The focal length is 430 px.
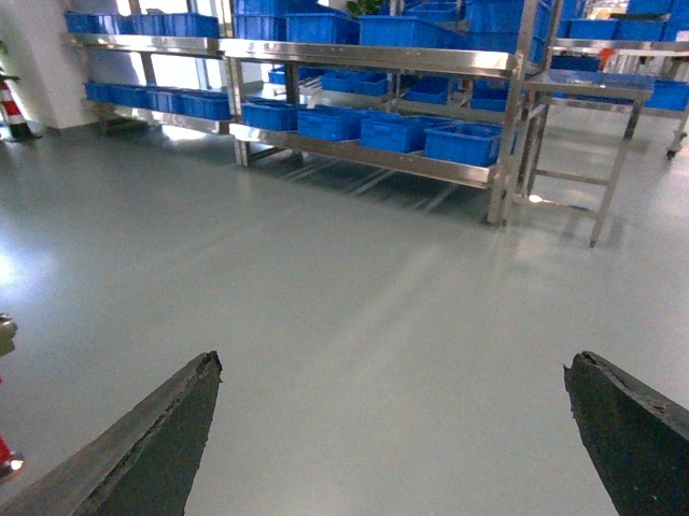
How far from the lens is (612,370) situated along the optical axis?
9.2 centimetres

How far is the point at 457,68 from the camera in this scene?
204.8 cm

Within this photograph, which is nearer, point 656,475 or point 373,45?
point 656,475

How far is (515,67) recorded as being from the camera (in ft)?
6.637

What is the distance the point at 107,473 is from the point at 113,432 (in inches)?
0.40

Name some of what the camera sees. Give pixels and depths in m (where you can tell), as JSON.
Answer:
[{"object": "bottom shelf", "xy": [366, 158]}, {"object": "blue bin", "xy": [462, 142], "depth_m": 2.242}]

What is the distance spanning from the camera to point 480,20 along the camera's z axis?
7.710 feet

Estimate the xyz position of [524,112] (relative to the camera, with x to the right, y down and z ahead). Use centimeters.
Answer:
(86.5, -77.3, 213.6)

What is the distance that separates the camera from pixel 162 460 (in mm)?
74

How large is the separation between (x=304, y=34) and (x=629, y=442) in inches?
108.28

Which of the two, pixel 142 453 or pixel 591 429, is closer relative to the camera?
pixel 142 453

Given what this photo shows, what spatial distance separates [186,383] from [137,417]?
0.037ft

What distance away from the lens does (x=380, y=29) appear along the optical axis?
2249mm

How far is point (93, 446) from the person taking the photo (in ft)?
0.226

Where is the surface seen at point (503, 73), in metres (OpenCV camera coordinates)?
(0.700, -0.893, 1.972)

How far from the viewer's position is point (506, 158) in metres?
2.246

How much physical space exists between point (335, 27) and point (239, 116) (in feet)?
3.463
